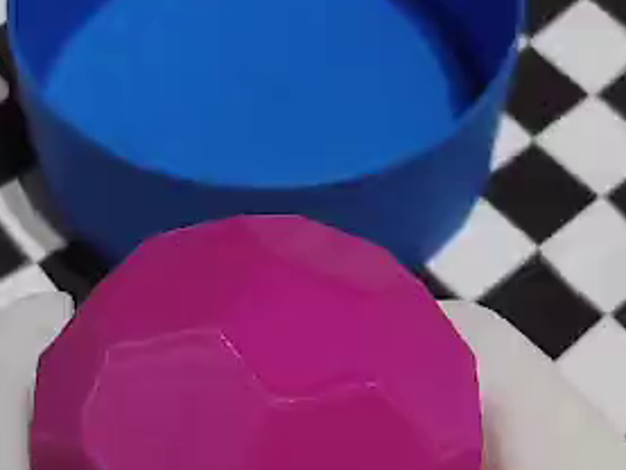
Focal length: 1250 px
### Taking 10 cm as the threshold, is the spot at pixel x=3, y=209 beyond it from the camera?
yep

### In terms of distance from the camera, does the spot at pixel x=622, y=360 exceed the spot at pixel x=175, y=453?
yep

### Looking at this photo, what's the depth of the spot at pixel x=170, y=437? Tell me briefly.
Looks like 8.8 cm.

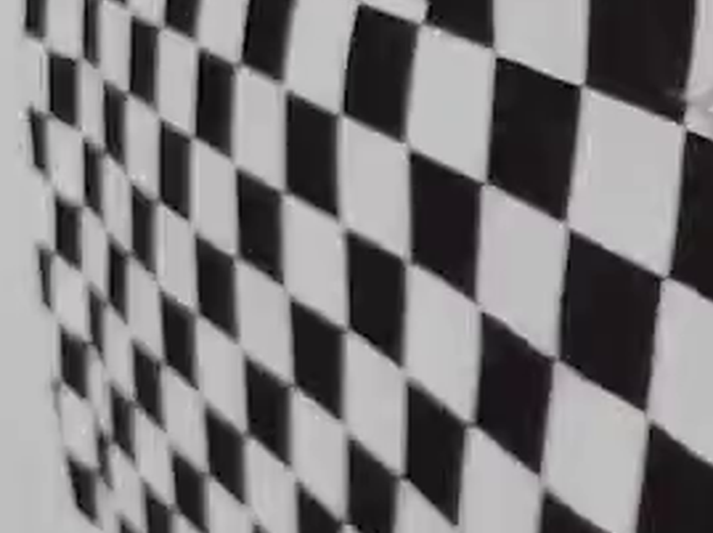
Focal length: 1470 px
### Taking 50 cm as the threshold, is the spot at pixel x=25, y=160 beyond it from the camera?
nope

### In terms of distance from the camera, does the spot at pixel x=603, y=303 exceed the spot at pixel x=234, y=457?
nope

### Looking at this photo, what's the depth of the spot at pixel x=223, y=178? Tell me briefly.
Looks like 29.3 cm.

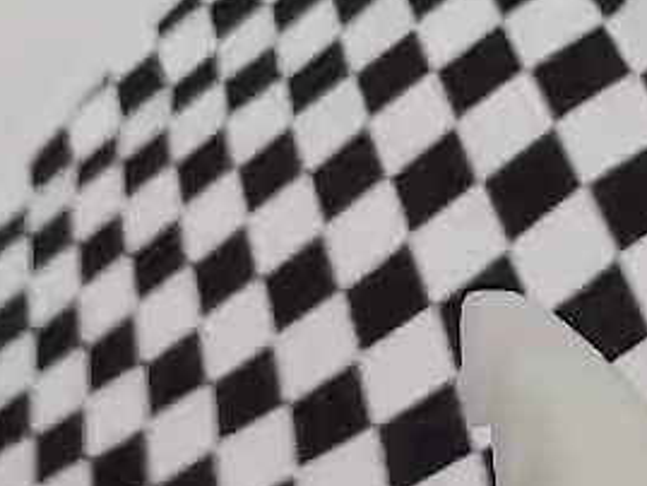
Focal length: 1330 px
### Taking 20 cm as the threshold, is the spot at pixel x=229, y=236 beyond it from the camera?
yep

### In terms of distance from the camera, does the spot at pixel x=162, y=289 exceed the spot at pixel x=232, y=434?
yep

### Looking at this photo, what's the depth of the spot at pixel x=95, y=460? Tell me briefly.
Looks like 32.3 cm.

